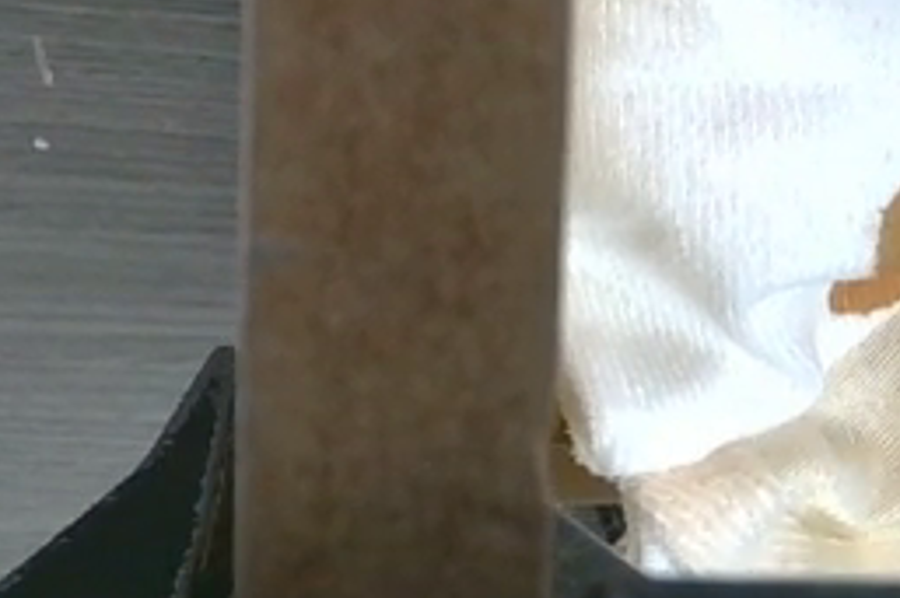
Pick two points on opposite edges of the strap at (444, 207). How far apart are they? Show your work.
Actual span ~ 1.4 cm
Edge pixels: (247, 204), (558, 210)
Span in the image = sqrt((558 - 247)**2 + (210 - 204)**2) = 311 px
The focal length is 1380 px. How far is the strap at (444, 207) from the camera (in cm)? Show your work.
Depth = focal length * actual span / span in the image = 1380 * 1.4 / 311 = 6.2 cm
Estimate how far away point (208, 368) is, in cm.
16.2
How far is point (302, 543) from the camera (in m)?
0.061
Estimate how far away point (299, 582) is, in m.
0.061
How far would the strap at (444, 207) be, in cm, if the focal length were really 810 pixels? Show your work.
Depth = focal length * actual span / span in the image = 810 * 1.4 / 311 = 3.6 cm
